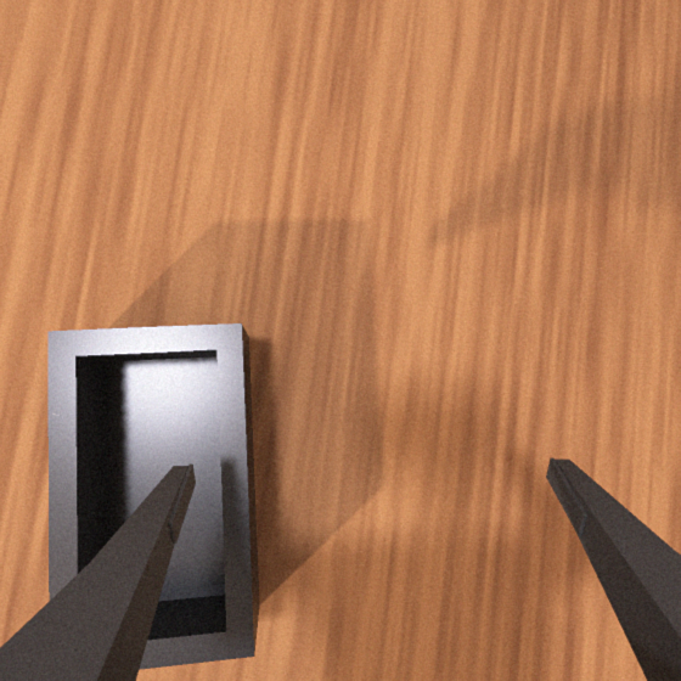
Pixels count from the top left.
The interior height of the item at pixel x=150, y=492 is 30 millimeters.
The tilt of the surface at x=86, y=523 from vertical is 0 deg.
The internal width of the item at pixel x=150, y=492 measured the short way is 42 millimeters.
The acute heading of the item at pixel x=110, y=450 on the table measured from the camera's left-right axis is 87 deg.
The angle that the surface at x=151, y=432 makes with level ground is 0 deg.
